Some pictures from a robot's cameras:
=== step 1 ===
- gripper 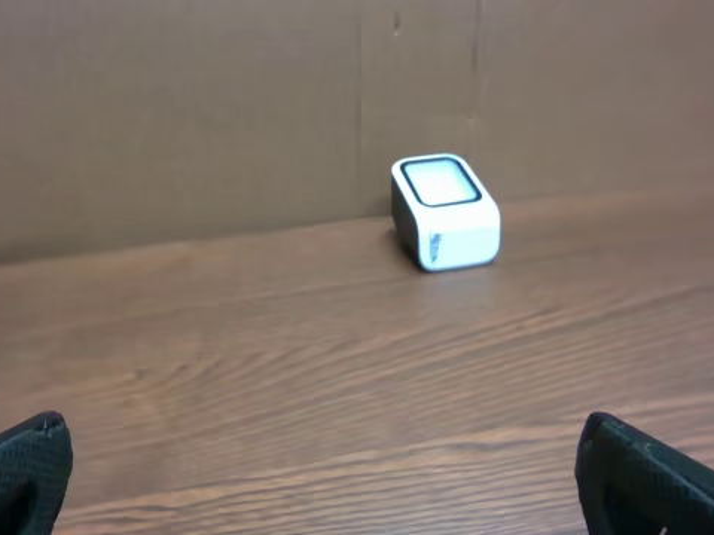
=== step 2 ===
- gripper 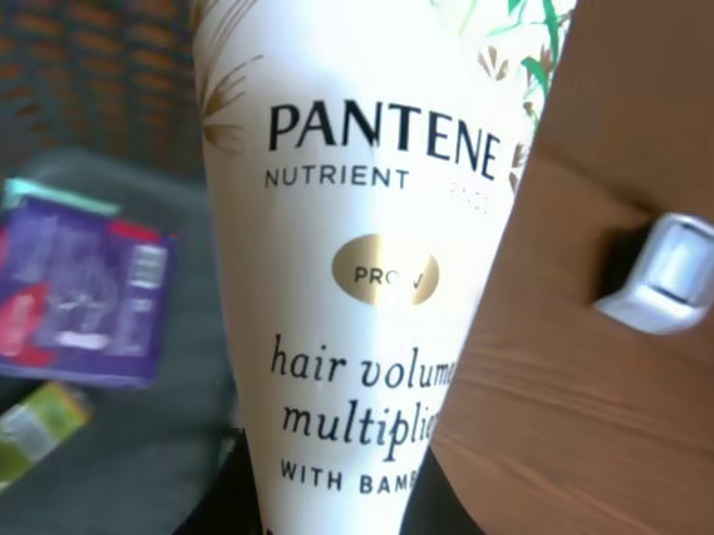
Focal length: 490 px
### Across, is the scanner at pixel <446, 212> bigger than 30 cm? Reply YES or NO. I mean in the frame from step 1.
NO

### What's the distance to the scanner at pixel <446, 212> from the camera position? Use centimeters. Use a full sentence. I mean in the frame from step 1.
The image puts the scanner at pixel <446, 212> at a depth of 49.5 cm.

